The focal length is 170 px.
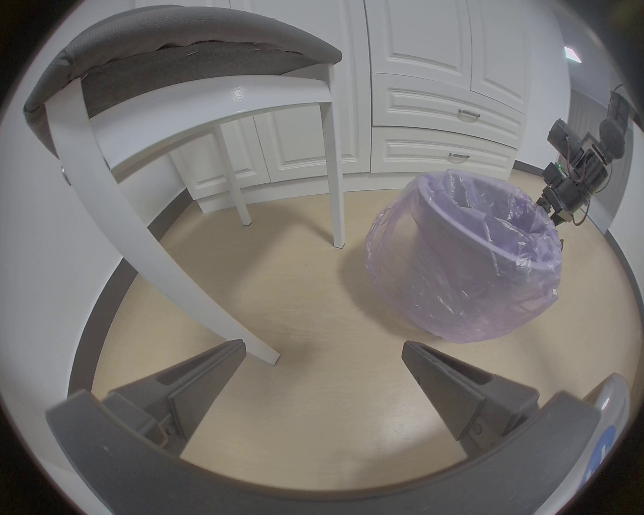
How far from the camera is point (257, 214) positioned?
2.203 feet

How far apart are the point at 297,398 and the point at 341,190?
0.422 meters

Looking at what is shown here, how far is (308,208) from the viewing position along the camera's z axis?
0.648 meters

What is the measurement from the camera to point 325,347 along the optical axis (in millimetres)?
308

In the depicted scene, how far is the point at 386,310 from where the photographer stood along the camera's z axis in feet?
1.133

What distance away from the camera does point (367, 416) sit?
0.217 metres

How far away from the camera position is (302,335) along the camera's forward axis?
12.95 inches

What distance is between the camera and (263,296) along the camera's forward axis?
0.401m

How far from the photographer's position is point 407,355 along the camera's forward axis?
8.3cm

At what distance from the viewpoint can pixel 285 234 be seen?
554 mm

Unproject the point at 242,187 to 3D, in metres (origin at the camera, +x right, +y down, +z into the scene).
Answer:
(-0.333, -0.297, 0.665)

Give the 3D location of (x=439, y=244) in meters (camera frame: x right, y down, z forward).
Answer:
(0.132, -0.015, 0.173)

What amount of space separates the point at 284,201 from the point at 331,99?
511mm

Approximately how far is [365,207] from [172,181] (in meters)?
1.004

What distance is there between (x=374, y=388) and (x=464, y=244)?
265mm

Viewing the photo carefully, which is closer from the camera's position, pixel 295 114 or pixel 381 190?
pixel 295 114

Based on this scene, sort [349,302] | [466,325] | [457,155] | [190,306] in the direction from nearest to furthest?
1. [190,306]
2. [466,325]
3. [349,302]
4. [457,155]

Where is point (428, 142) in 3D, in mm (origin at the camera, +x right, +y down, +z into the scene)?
(411, -447, 532)

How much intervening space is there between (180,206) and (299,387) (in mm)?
1061

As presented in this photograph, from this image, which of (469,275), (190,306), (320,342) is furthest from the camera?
(320,342)

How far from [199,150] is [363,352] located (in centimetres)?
84.4

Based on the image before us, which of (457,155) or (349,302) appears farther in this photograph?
(457,155)
